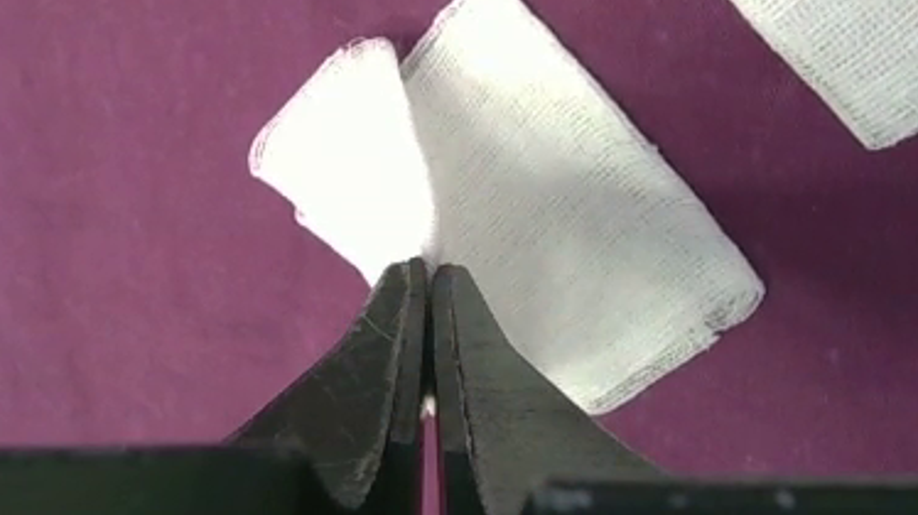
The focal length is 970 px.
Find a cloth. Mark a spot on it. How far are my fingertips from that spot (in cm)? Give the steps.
Where the fingertips would meet: at (430, 288), depth ≈ 14.9 cm
Cloth: at (607, 273), depth ≈ 16.3 cm
Forward = object depth - fingertip depth = 16.3 - 14.9 = 1.4 cm
Right of the fingertips ≈ 3.0 cm
Down from the fingertips ≈ -0.1 cm
Total distance = √(forward² + right² + down²) = √(1.4² + 3.0² + (-0.1)²) = 3.3 cm
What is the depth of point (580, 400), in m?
0.176
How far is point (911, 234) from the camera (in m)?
0.132
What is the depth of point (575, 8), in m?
0.150
